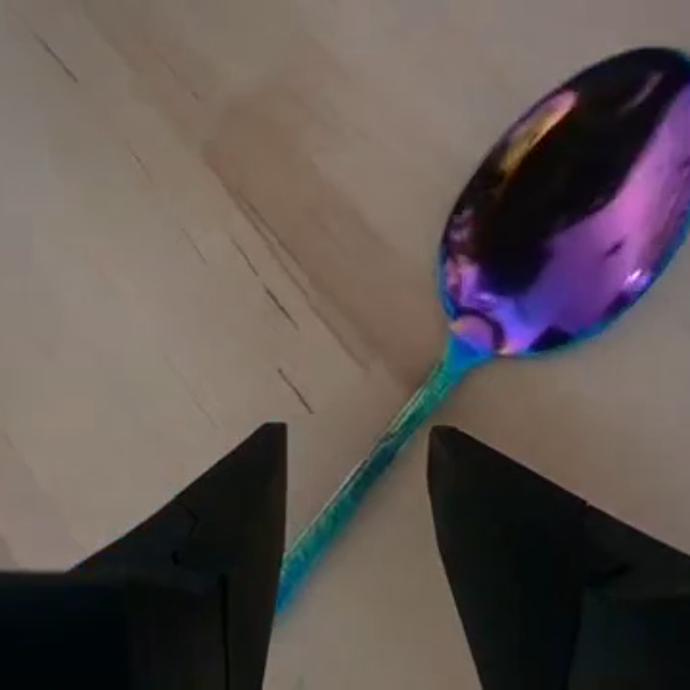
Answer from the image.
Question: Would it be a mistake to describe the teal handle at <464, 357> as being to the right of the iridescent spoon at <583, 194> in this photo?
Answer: yes

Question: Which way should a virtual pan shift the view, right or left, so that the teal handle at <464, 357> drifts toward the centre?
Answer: right

